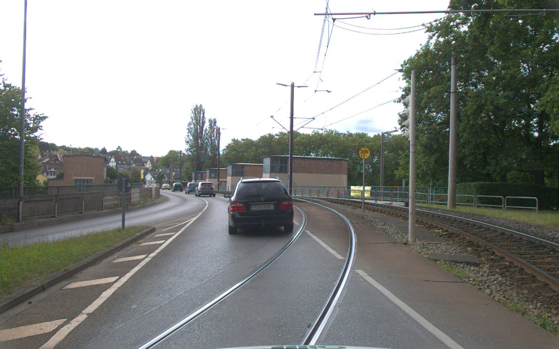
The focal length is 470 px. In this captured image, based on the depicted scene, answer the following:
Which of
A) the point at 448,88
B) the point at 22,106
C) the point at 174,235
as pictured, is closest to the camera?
the point at 174,235

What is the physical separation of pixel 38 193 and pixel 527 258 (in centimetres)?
1925

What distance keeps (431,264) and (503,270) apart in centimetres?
154

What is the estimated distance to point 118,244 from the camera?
1122cm

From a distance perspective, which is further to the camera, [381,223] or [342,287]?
[381,223]

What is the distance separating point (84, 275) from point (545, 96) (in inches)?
1144

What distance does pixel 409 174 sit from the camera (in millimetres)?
34630

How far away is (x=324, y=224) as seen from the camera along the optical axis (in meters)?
15.9

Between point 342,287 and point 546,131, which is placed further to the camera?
point 546,131

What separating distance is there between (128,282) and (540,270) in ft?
23.3

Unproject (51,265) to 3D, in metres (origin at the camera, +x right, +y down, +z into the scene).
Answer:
(-3.84, 1.48, 7.76)

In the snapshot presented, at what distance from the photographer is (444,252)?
33.9 feet

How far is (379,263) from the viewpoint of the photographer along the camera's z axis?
27.8 ft

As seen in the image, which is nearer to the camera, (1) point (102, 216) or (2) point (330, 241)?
(2) point (330, 241)

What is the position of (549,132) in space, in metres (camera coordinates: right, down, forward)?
(15.65, -2.20, 27.68)

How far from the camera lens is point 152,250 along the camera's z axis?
1081 centimetres

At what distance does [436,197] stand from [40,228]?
2554 centimetres

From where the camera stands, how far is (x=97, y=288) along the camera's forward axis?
22.4ft

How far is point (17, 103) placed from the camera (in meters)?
18.5

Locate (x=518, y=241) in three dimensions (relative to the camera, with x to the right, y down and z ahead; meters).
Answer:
(6.36, 1.80, 12.77)

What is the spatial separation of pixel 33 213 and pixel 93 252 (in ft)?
30.8

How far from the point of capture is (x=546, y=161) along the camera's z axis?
106 ft

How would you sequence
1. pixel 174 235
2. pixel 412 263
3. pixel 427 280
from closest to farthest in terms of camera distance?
pixel 427 280 < pixel 412 263 < pixel 174 235
